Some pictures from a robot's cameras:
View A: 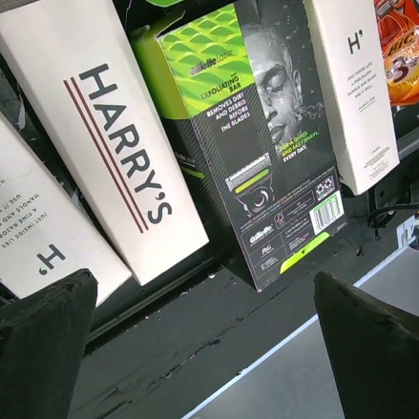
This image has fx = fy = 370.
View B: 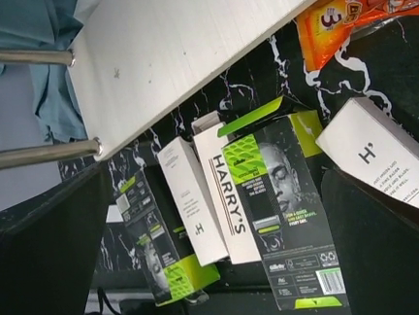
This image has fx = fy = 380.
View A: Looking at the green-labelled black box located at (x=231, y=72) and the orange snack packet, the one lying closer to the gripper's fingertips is the green-labelled black box.
